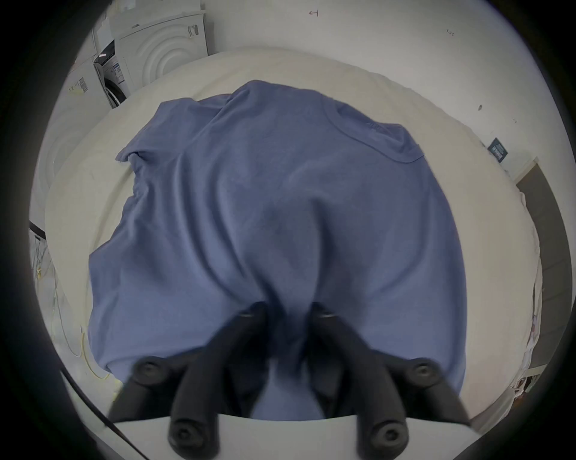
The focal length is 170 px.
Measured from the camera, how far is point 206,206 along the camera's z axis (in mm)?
149

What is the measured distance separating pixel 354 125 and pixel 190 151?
218 mm

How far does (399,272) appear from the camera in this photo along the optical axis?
153mm

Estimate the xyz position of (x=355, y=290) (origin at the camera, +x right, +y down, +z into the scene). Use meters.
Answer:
(0.065, 0.058, 0.150)

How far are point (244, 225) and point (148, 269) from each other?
0.369ft

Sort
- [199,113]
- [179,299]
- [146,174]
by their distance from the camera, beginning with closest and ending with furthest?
[179,299], [146,174], [199,113]

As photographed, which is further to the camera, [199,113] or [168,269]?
[199,113]

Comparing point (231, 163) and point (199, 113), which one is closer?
point (231, 163)

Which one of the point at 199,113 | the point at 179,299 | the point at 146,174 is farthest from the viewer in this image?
the point at 199,113

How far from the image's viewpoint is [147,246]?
0.136m

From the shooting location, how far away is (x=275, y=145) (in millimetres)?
172

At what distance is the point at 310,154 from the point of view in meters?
0.169

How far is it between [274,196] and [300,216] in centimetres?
3.1

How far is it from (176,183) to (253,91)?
0.618 feet

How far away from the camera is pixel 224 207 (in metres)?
0.148

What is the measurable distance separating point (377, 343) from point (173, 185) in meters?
0.273

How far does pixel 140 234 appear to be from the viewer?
0.137 m

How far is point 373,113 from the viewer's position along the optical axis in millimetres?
230

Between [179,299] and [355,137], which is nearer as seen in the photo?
[179,299]

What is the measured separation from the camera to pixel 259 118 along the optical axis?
189 mm

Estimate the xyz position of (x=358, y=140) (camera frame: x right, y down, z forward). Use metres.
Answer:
(0.090, -0.117, 0.188)

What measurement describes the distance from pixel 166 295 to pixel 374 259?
0.206 m

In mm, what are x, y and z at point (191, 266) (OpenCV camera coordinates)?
(-88, 33, 136)
